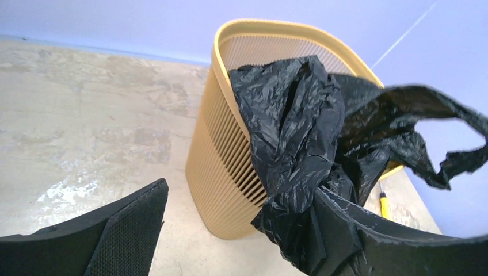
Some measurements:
How far does the bin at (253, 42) sit to either side of the jaws?
Answer: Roughly 1.7 centimetres right for the bin.
What's the distance from the claw tips to the trash bag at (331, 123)?
Answer: 8.1 centimetres.
How far is it, along the gripper's heading, from the fingertips to the bin?
Answer: I'd say 25.0 centimetres.
